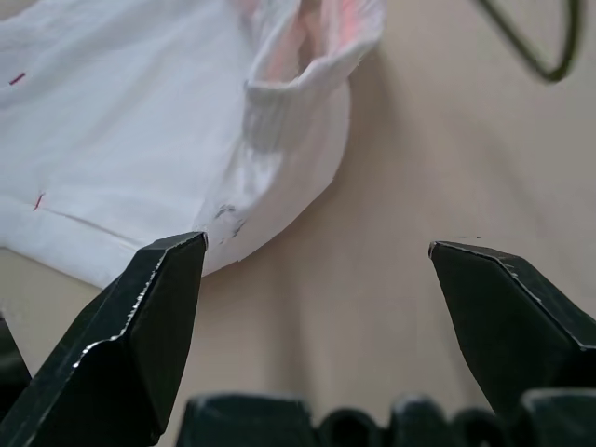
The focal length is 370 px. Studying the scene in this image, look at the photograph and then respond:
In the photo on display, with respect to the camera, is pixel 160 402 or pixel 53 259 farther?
pixel 53 259

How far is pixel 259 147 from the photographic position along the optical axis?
0.391ft

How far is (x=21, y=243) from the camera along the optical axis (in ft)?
0.653

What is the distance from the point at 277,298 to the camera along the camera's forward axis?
0.532ft

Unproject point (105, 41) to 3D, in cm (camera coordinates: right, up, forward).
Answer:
(-14.4, 13.7, 27.9)

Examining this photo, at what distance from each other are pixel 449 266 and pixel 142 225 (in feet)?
0.510

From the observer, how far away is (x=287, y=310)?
15.9cm

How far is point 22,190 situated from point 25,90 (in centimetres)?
10.8

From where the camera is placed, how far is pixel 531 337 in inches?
2.51

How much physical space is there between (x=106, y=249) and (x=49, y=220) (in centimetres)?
4.4

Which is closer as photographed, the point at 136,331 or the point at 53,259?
the point at 136,331

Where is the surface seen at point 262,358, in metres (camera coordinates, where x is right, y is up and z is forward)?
(-0.013, -0.056, 0.149)

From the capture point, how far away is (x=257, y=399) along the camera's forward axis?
54 millimetres

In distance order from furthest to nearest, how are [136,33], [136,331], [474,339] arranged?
[136,33]
[474,339]
[136,331]

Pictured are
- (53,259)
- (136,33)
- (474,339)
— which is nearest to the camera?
(474,339)

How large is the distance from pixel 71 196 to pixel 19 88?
135 mm

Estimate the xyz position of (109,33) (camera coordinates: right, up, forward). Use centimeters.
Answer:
(-14.1, 14.3, 28.0)

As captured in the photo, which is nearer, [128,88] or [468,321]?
[468,321]

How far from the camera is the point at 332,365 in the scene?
14.4 cm

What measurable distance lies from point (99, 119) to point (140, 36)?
76 millimetres

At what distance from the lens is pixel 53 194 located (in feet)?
0.704

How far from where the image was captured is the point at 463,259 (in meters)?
0.087

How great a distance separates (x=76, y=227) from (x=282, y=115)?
0.483 ft
